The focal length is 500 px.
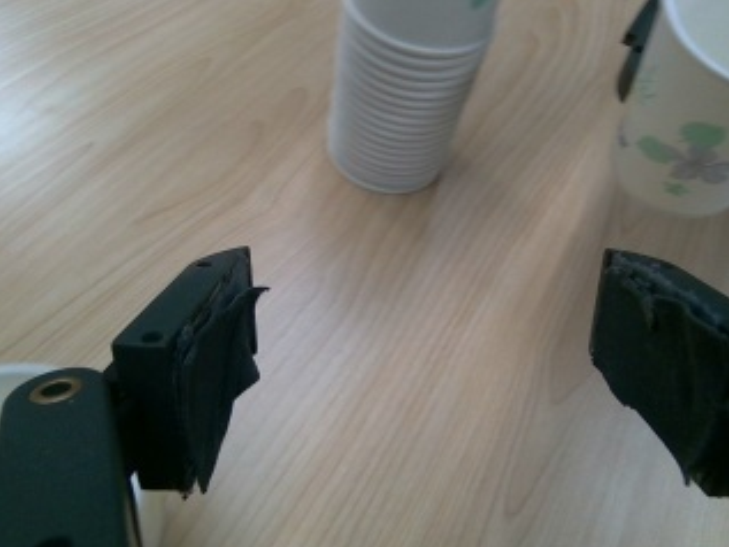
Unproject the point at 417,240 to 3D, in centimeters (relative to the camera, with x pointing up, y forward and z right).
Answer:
(1.9, 27.7, 3.0)

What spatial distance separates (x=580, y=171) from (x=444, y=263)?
0.417 feet

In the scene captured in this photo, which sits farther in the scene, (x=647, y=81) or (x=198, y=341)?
(x=647, y=81)

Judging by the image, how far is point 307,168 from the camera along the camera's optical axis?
0.292 metres

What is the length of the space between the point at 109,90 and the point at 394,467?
270 millimetres

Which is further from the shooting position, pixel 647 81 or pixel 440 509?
pixel 440 509

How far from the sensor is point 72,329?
224 millimetres

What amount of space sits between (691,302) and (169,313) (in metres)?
0.078

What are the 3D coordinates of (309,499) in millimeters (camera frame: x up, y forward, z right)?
(-92, 202, -22)

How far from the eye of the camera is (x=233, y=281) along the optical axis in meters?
0.091

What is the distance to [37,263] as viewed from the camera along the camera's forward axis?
0.782 ft

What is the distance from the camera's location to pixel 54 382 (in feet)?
0.228

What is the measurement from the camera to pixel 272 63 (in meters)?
0.336

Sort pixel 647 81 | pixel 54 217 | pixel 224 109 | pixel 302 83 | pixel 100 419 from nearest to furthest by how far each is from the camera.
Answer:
pixel 100 419 → pixel 647 81 → pixel 54 217 → pixel 224 109 → pixel 302 83

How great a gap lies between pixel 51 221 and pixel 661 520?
0.320 m

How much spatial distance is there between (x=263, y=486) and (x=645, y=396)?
0.164 metres

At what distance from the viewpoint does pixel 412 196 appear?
11.54 inches

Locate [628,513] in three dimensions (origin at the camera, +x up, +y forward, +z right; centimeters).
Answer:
(-10.6, 21.7, 11.7)

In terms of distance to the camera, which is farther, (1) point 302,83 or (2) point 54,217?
(1) point 302,83

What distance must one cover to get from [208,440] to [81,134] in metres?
0.265

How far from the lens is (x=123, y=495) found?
5.2cm

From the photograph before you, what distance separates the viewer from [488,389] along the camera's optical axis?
0.238m

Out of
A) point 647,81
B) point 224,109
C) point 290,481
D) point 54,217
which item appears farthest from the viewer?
point 224,109
